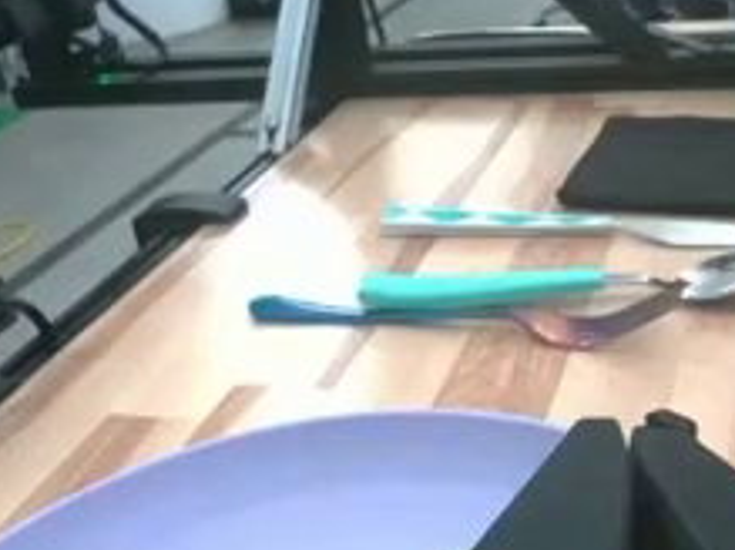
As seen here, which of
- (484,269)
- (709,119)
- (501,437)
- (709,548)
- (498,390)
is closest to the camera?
(709,548)

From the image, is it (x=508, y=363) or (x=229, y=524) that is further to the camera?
(x=508, y=363)

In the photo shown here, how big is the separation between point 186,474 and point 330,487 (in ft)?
0.15

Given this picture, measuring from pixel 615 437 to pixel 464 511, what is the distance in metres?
0.25

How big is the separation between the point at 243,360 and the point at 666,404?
18.5 cm

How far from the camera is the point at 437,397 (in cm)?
42.8

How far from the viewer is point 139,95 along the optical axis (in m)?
0.88

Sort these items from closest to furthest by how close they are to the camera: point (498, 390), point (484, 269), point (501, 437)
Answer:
point (501, 437) → point (498, 390) → point (484, 269)

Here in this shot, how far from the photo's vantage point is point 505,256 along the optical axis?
52.8 cm

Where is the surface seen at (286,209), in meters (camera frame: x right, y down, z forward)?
(-0.043, -0.037, 0.630)

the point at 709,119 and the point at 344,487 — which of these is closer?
the point at 344,487

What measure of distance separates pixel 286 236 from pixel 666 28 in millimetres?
361

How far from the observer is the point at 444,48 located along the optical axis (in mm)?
819

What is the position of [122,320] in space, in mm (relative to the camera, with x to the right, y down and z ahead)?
(-113, 22, 537)

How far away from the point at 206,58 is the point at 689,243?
51.0 cm

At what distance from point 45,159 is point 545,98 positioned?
10.375ft

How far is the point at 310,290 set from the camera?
0.53m

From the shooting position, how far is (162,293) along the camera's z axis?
1.829ft

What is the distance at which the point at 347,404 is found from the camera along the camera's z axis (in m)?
0.43

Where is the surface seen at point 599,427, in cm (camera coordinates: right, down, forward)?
(2.2, 1.4, 9.9)

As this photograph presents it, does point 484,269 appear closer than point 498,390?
No

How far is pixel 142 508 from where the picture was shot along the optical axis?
0.35 m

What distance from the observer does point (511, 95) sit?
2.485 feet
